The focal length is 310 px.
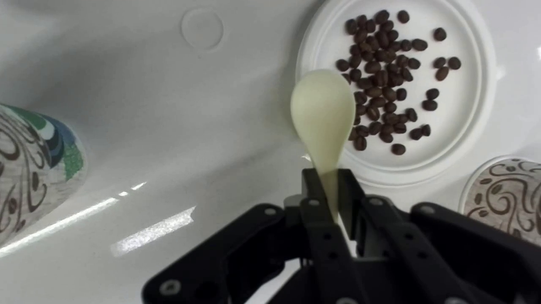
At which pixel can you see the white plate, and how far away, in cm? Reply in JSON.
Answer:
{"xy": [463, 114], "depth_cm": 23.6}

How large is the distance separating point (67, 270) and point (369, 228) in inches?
8.00

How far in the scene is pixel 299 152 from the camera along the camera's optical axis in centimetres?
22.2

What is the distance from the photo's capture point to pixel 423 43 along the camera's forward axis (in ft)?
0.740

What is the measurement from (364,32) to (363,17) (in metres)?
0.011

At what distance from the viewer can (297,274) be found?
0.092m

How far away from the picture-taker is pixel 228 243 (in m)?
0.102

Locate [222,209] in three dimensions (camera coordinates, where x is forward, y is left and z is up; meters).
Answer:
(0.218, 0.036, -0.039)

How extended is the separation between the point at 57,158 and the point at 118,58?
0.077 meters

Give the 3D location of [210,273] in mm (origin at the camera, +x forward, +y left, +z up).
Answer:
(89, 18, -34)

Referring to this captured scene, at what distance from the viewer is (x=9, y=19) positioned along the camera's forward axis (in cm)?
19.0

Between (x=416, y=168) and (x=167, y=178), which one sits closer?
(x=167, y=178)

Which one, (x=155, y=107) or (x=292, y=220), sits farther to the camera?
(x=155, y=107)

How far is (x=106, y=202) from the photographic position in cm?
20.8

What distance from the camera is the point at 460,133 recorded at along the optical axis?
23.6 cm

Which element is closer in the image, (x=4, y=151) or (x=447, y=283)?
(x=447, y=283)

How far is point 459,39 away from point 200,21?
0.188 m

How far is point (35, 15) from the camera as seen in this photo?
0.629 ft
